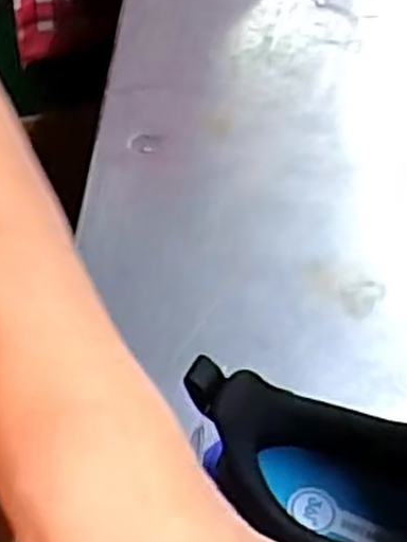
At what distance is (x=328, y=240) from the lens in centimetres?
46.6

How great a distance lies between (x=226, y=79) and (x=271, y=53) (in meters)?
0.038

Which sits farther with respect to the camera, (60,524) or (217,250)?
(217,250)

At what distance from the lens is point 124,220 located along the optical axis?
0.485 metres

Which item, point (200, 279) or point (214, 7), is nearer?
point (200, 279)

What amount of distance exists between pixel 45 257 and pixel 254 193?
0.296 meters

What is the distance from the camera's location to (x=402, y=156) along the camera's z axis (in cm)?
50.2

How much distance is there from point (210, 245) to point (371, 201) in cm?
9.2

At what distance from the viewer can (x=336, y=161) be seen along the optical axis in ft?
1.647

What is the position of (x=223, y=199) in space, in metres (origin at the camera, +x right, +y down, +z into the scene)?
(0.011, -0.041, 0.492)

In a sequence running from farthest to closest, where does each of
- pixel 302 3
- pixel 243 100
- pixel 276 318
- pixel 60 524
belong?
pixel 302 3 → pixel 243 100 → pixel 276 318 → pixel 60 524

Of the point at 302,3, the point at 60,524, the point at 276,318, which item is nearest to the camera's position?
the point at 60,524

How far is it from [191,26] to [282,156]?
0.458 feet

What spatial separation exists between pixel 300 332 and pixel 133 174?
143 millimetres

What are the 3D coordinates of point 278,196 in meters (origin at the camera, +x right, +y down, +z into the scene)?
(0.042, -0.042, 0.489)

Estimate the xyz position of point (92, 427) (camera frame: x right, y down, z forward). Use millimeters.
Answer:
(-24, 34, 180)

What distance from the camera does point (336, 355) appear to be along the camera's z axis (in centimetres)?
43.4

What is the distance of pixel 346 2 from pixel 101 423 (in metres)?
0.486

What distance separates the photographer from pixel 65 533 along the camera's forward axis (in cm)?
17.0

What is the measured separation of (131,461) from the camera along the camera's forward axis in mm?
180

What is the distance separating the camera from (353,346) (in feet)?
1.430

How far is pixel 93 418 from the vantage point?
18.1 centimetres

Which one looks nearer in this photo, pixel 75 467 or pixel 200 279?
pixel 75 467
